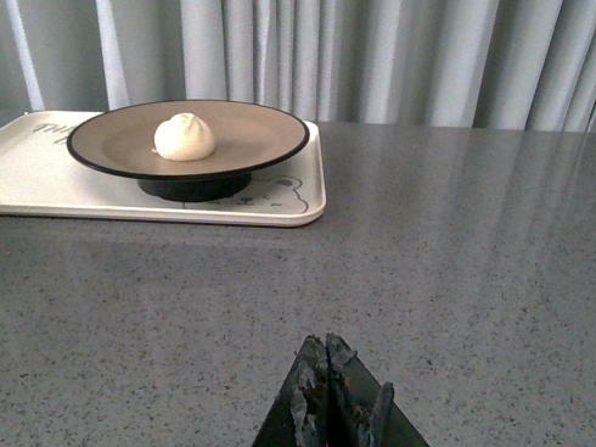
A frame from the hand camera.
Operator: Checking: how far is the point at (1, 271) from my camera right now? Tell me briefly.
Robot: Looks like 0.344 meters.
Operator: I want to know how far the point at (538, 358) is from the point at (1, 271). Tell me briefly.
Robot: Estimated: 0.368 meters.
Operator: Say how far the point at (131, 182) is from the point at (68, 426). Tell me briefly.
Robot: Straight line: 0.297 meters.
Operator: For this image, is the camera closer to the point at (538, 358) or not, when compared with the point at (68, 426)? True or false?
Robot: False.
Operator: Which one is closer up, the point at (417, 38) or the point at (464, 318)? Tell me briefly.
Robot: the point at (464, 318)
Operator: Compute the depth of the point at (22, 400) in camera coordinates. Tell me briefly.
Robot: About 0.242 meters.
Operator: Tell me the distance from the viewpoint to the point at (131, 182). Tell me briefly.
Robot: I'd say 0.484 meters.
Operator: Can you estimate how far the point at (464, 318) is from the point at (22, 400)? Tell me briefly.
Robot: Just about 0.267 meters.
